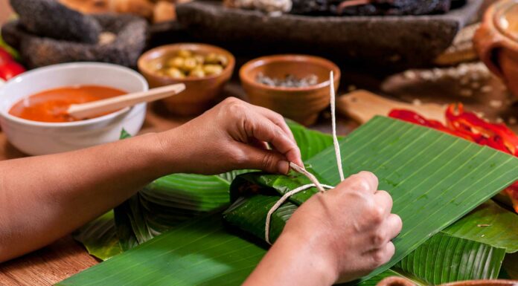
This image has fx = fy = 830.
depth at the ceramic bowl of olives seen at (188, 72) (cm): 134
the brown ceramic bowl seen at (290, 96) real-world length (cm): 15
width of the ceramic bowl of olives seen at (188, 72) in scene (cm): 15
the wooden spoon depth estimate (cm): 118
